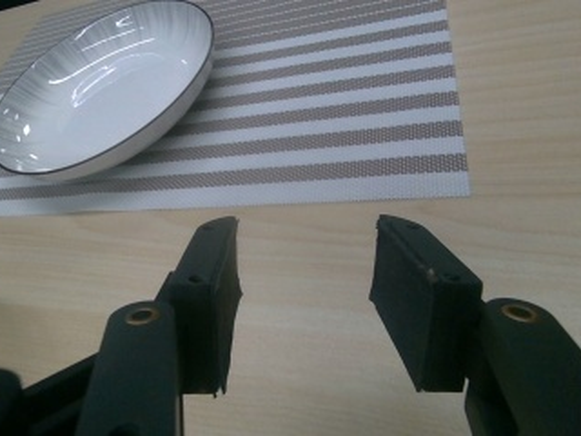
Find the distance between pixel <358, 295> and pixel <469, 355>.
A: 4 cm
B: 10 cm
C: 7 cm
B
How much farther into the scene does pixel <309, 49> lie than pixel <358, 295>?
A: 11 cm
B: 5 cm
C: 21 cm
D: 42 cm
A
Farther one, pixel <24, 202> or pixel <469, 355>?
A: pixel <24, 202>
B: pixel <469, 355>
A
